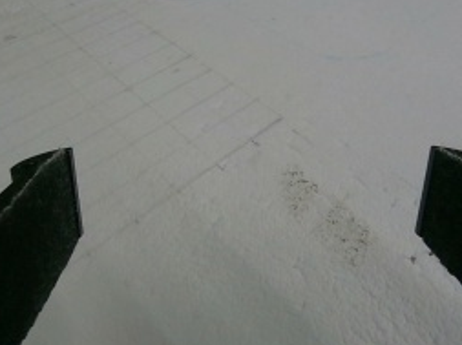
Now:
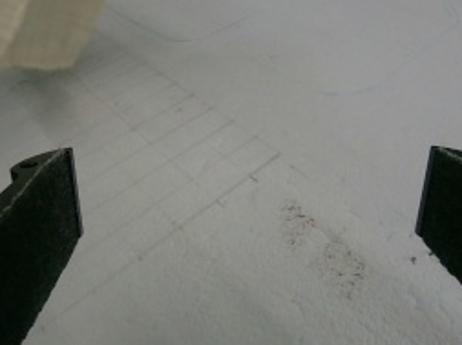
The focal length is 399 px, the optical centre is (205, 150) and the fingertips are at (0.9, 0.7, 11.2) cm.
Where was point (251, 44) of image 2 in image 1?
[251, 5]
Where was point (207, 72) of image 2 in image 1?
[206, 32]
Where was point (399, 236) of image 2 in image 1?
[403, 203]
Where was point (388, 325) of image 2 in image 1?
[391, 292]
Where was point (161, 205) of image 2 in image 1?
[158, 167]
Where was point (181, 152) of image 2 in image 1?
[179, 113]
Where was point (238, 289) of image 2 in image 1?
[238, 253]
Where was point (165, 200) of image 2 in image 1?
[162, 162]
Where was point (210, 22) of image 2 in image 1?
out of view
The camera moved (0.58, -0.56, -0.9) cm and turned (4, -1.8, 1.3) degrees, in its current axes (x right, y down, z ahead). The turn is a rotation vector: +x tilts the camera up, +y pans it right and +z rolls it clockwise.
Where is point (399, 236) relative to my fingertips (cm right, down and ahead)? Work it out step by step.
Same point in image 1: (403, 203)
Lens distortion: small
Without the rotation = (403, 203) rotated by (-4, 1.8, -1.3) degrees = (423, 228)
Parallax in x = 423 - 399 = 24 px
Pixels from centre = 423 - 205 = 218 px
Depth = (focal length * move right - pixels from centre * move ahead) / parallax = (399 * 0.58 - 218 * (-0.9)) / 24 = (231.42 - (-196.2)) / 24 = 427.62 / 24 = 17.8 cm
Right of the camera = (x - centre x) * depth / focal length = (399 - 205) * 17.8 / 399 = 8.7 cm
Down from the camera = (y - centre y) * depth / focal length = (236 - 150) * 17.8 / 399 = 3.8 cm
From the fingertips = (right, down, depth) - fingertips = (8.7, 3.8, 17.8) - (0.9, 0.7, 11.2) = (7.8, 3.1, 6.6) cm
Would the fingertips close on that exact spot? no
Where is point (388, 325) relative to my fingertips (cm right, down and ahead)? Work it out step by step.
Same point in image 1: (391, 292)
Lens distortion: small
Without the rotation = (391, 292) rotated by (-4, 1.8, -1.3) degrees = (416, 322)
Parallax in x = 416 - 388 = 28 px
Pixels from centre = 416 - 205 = 211 px
Depth = (focal length * move right - pixels from centre * move ahead) / parallax = (399 * 0.58 - 211 * (-0.9)) / 28 = (231.42 - (-189.9)) / 28 = 421.32 / 28 = 15.0 cm
Right of the camera = (x - centre x) * depth / focal length = (388 - 205) * 15.0 / 399 = 6.9 cm
Down from the camera = (y - centre y) * depth / focal length = (325 - 150) * 15.0 / 399 = 6.6 cm
From the fingertips = (right, down, depth) - fingertips = (6.9, 6.6, 15.0) - (0.9, 0.7, 11.2) = (6.0, 5.9, 3.8) cm
Would the fingertips close on that exact spot? no
